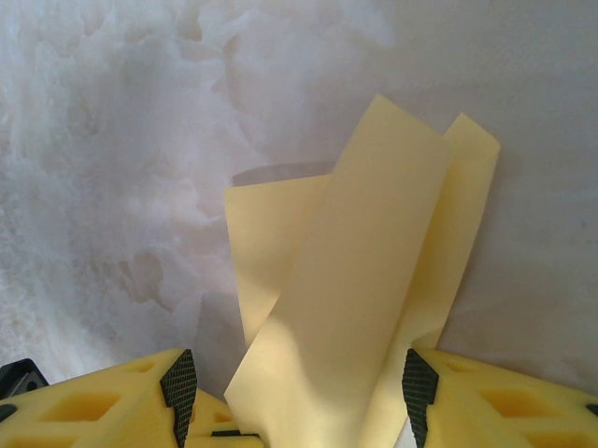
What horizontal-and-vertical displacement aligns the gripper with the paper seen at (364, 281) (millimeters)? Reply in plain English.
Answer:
In the plane perpendicular to the gripper's axis, the tool must move to align with the paper seen at (364, 281) by 17 millimetres to the right and 17 millimetres up.
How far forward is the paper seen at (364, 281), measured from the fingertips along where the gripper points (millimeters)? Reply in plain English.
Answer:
Measured along the approach axis, the fingertips are short of the paper seen at (364, 281) by 13 millimetres.
